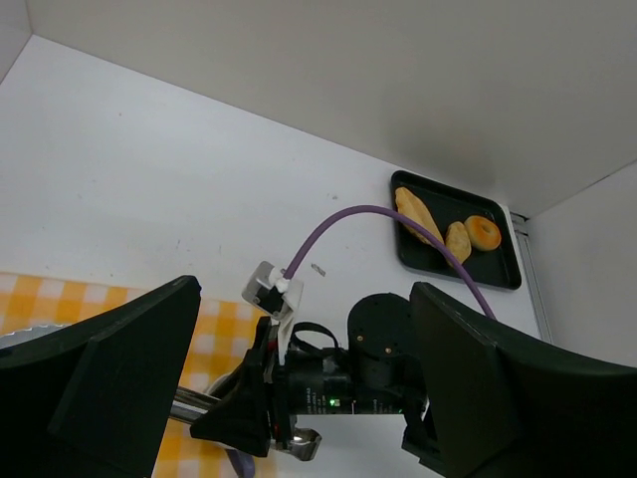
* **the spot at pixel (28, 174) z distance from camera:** 0.545 metres
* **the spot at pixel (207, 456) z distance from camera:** 0.487 metres
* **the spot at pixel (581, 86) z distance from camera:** 0.686 metres
